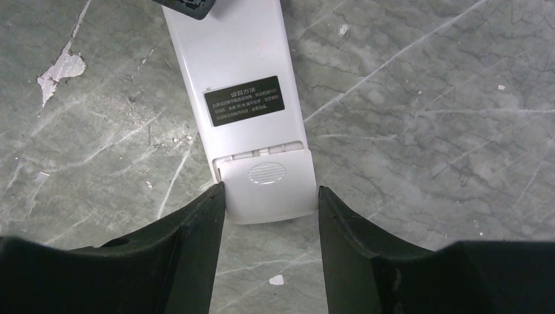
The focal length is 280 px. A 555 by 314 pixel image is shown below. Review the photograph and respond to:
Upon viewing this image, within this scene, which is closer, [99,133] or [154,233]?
[154,233]

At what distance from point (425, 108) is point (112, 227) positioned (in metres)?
0.202

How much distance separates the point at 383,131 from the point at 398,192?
0.041 m

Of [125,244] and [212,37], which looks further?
[212,37]

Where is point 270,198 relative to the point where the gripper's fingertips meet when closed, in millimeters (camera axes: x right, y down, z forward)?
(-1, 4, 1)

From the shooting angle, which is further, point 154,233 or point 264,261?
point 264,261

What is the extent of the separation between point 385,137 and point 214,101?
0.325ft

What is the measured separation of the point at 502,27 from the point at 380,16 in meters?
0.069

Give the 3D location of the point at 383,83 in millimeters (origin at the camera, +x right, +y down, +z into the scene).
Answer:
(57, -41, 159)

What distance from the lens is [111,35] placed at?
0.146 metres

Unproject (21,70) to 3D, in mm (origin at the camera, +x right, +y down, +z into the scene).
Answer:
(-138, -45, 148)

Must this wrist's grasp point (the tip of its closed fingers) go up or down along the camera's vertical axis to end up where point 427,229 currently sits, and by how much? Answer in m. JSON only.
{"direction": "down", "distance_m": 0.030}

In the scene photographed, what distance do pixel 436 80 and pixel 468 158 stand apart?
54mm

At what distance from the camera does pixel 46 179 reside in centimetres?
16.5

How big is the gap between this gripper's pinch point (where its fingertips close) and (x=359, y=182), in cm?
5.9

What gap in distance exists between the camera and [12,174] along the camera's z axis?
0.163 m

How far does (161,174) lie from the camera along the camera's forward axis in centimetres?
16.7

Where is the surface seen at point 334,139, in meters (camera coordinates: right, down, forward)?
(0.030, -0.010, 0.166)

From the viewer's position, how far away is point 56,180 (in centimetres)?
16.5

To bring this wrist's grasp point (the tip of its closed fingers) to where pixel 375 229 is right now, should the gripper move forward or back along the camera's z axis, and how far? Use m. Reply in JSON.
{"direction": "back", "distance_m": 0.061}

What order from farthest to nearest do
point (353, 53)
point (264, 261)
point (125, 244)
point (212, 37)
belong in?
point (264, 261) > point (353, 53) > point (212, 37) > point (125, 244)

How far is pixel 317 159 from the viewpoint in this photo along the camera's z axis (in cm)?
16.9

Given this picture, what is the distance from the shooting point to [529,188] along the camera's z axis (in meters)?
0.182

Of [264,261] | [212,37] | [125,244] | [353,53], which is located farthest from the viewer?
[264,261]

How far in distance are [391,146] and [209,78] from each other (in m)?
0.111

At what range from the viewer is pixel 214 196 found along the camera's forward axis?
0.401 ft

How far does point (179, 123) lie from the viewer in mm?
160
